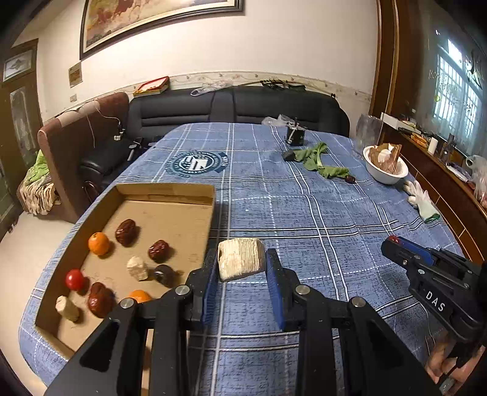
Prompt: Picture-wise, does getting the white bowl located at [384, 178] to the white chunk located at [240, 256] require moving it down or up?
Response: down

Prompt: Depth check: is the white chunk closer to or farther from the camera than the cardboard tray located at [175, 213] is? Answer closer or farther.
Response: closer

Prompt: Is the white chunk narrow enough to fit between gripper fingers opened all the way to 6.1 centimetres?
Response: yes

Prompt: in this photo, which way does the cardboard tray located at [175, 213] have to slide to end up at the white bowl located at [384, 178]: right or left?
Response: right

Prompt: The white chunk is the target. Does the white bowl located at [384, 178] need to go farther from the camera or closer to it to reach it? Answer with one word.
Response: closer

